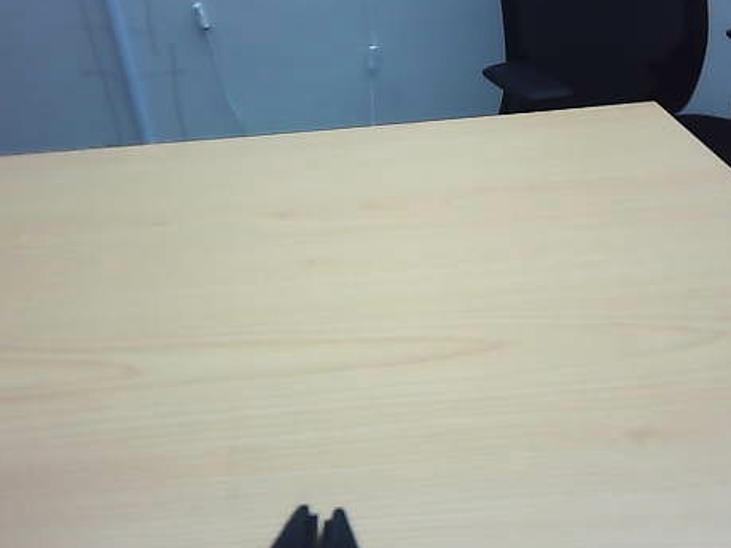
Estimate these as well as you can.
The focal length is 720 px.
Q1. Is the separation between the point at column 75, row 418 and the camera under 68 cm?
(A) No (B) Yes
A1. B

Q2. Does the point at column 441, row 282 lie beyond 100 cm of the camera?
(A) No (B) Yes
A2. A

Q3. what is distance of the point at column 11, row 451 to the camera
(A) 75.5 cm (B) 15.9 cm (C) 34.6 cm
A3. C

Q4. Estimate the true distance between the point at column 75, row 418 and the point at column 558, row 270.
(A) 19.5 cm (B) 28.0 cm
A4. B

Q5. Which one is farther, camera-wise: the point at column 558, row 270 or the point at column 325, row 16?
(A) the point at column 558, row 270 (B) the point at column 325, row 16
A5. B

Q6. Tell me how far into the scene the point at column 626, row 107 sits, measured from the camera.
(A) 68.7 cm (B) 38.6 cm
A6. A

